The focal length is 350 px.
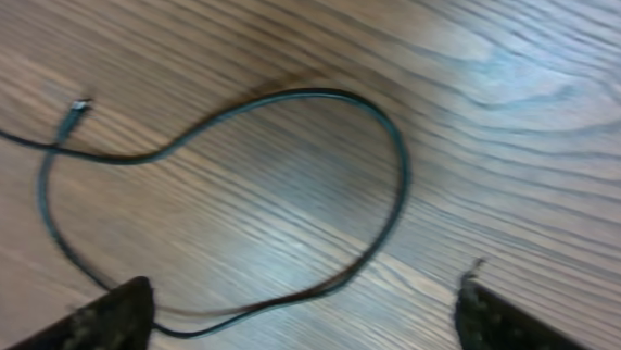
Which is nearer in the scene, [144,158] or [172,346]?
[144,158]

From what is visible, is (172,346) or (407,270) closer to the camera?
(407,270)

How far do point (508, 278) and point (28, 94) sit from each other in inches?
12.45

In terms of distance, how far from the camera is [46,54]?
211 mm

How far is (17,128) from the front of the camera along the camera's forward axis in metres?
0.236

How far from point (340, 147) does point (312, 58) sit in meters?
0.049

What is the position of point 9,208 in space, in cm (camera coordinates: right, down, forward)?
(-23.1, 2.5, 26.5)

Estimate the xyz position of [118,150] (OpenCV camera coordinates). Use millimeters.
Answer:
(-123, -16, 225)

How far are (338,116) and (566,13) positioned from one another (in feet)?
0.358

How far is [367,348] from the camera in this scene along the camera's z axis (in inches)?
9.49

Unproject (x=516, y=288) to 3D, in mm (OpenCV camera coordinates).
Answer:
(118, 65, 201)

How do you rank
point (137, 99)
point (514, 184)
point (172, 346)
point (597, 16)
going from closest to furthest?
point (597, 16)
point (514, 184)
point (137, 99)
point (172, 346)

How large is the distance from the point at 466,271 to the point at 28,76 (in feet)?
0.965

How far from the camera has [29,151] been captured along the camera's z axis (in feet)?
0.791

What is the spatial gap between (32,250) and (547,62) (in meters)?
0.368

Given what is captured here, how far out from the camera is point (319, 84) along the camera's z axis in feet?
0.599

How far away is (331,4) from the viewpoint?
0.168 metres

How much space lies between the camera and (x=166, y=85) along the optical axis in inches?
7.93

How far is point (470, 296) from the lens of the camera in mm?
86

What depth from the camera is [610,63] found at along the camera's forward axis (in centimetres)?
15.3

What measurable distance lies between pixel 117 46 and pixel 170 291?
0.172m

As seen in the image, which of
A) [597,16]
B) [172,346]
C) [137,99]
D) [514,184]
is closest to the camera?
[597,16]

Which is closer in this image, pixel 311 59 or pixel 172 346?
pixel 311 59
